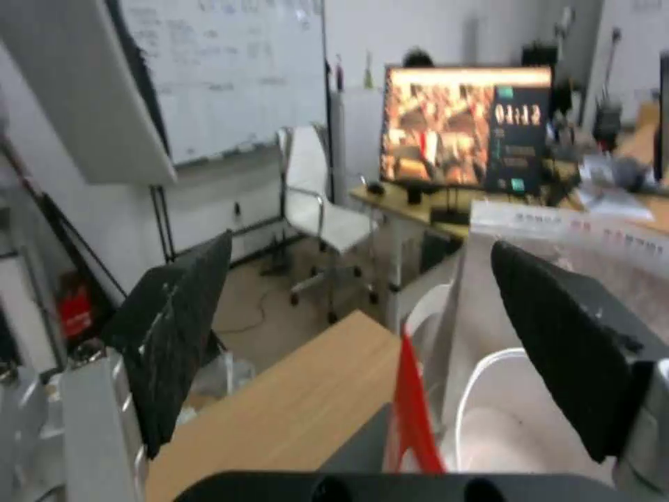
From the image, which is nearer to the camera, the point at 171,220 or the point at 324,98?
the point at 171,220

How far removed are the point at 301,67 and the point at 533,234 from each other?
9.718 feet

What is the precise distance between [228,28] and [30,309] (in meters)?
1.934

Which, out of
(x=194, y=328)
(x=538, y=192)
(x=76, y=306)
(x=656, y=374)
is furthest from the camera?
(x=76, y=306)

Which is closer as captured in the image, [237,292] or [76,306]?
[76,306]

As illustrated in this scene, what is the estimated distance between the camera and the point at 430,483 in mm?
52

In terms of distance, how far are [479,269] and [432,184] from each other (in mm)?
1009

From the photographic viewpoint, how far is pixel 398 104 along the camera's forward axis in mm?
1459

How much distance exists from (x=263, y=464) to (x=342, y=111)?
3.120 meters

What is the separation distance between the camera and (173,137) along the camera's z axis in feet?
8.006

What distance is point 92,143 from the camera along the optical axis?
1.428m

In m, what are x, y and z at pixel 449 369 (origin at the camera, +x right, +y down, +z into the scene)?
(0.185, 0.141, 0.539)

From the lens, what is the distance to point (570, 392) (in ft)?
0.287

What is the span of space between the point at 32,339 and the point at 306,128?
197.9cm

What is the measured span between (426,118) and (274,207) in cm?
220.3

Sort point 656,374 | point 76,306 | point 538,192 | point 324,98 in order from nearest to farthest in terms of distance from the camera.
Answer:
1. point 656,374
2. point 538,192
3. point 76,306
4. point 324,98

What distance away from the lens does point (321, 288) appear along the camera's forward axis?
2878mm

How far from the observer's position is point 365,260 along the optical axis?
3.190 m

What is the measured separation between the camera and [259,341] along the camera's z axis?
234.8 cm

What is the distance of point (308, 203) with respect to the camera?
2.456 m

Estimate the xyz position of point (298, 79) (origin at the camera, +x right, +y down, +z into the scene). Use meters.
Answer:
(-0.323, -1.181, 3.090)

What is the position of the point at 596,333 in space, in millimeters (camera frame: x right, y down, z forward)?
(61, 14, 78)

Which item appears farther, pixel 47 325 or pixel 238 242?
pixel 238 242
